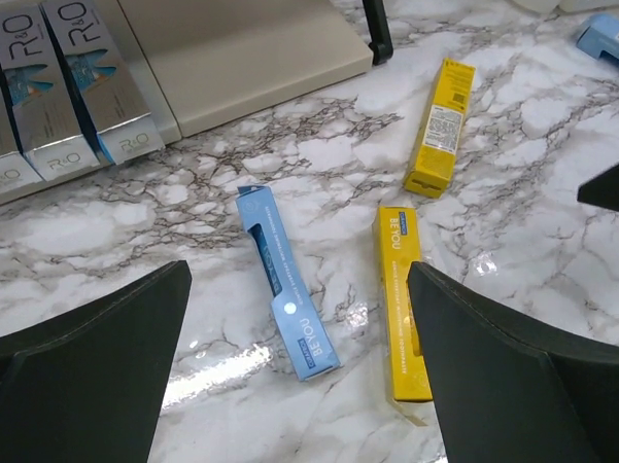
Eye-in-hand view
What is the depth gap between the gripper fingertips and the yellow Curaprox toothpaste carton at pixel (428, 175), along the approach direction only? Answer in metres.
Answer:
~0.197 m.
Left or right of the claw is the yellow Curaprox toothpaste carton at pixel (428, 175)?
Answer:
Right.
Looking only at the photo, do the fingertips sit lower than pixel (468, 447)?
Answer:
No.
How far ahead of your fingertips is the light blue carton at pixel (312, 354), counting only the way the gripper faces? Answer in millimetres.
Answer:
~34 mm.
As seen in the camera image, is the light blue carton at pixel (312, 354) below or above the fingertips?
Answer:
Below.
